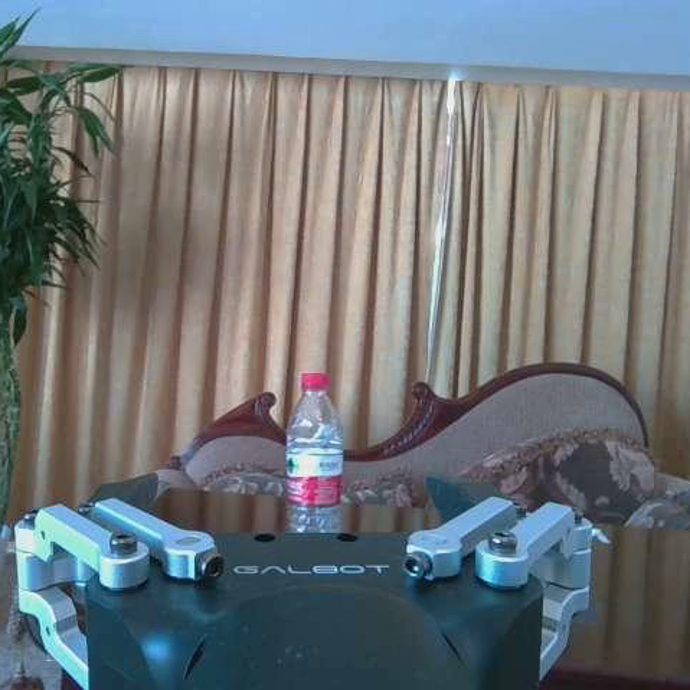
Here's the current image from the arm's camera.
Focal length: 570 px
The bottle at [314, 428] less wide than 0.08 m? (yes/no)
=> yes
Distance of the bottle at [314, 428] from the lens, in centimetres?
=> The depth is 64.1 cm.
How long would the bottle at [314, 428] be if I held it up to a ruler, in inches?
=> around 6.0 in
